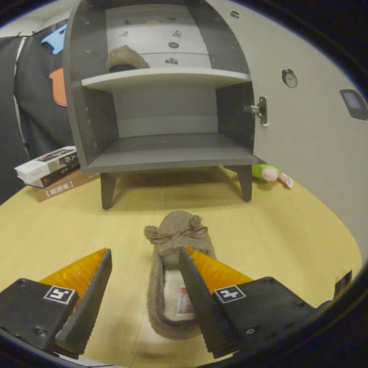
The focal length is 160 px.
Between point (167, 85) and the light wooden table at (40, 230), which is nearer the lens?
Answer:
the light wooden table at (40, 230)
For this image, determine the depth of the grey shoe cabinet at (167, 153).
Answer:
33.0 centimetres
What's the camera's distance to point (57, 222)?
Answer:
29.0 centimetres
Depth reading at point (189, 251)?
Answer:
13.8 centimetres
